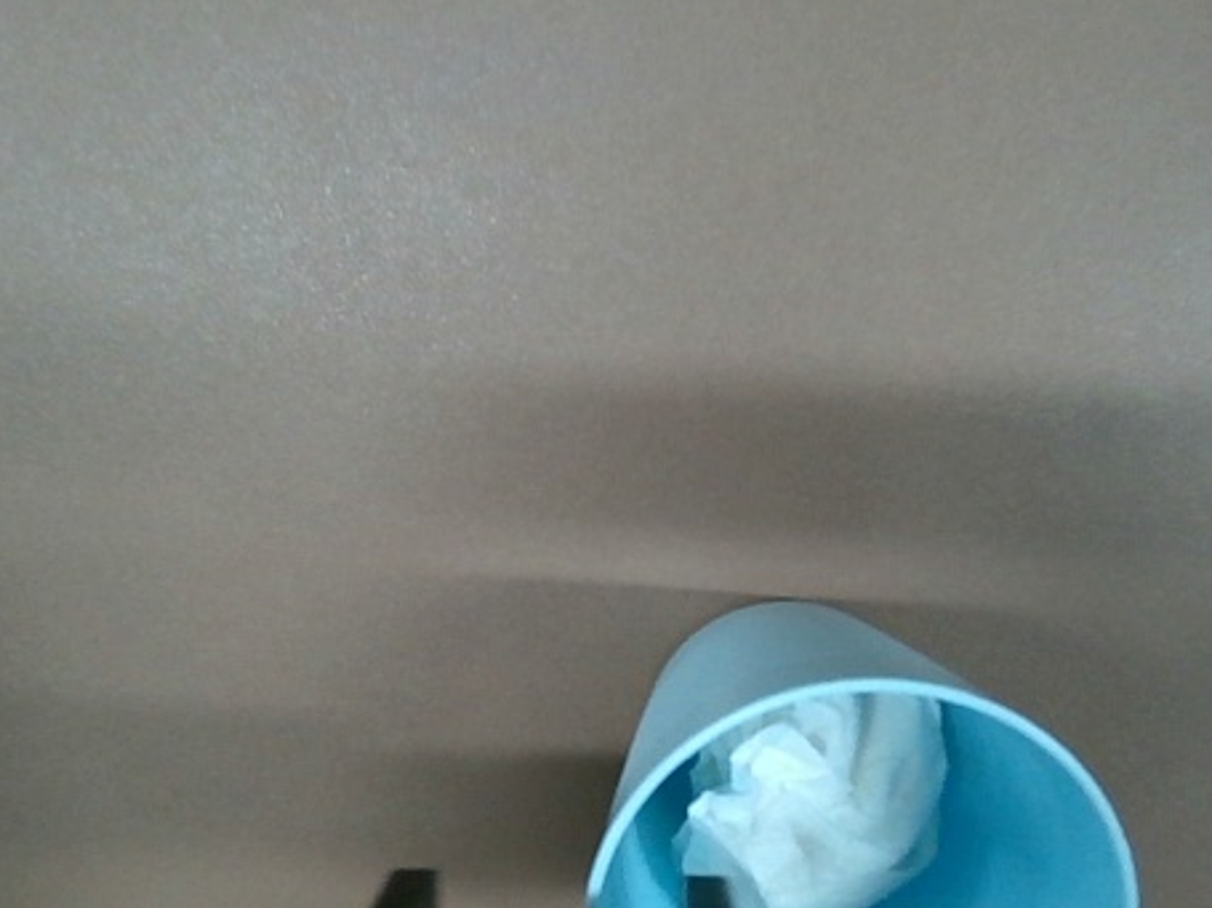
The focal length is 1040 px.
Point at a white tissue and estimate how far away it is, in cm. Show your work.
Pixel: (816, 794)
Edges: (687, 821), (936, 849)
Size in the image = sqrt((936 - 687)^2 + (849 - 821)^2) = 251 px
Physical size: about 4.6 cm
Distance from the camera = focal length * physical size / size in the image = 1040 * 4.6 / 251 = 19.1 cm
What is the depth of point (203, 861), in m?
0.23
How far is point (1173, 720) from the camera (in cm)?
21.9
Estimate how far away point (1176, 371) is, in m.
0.20
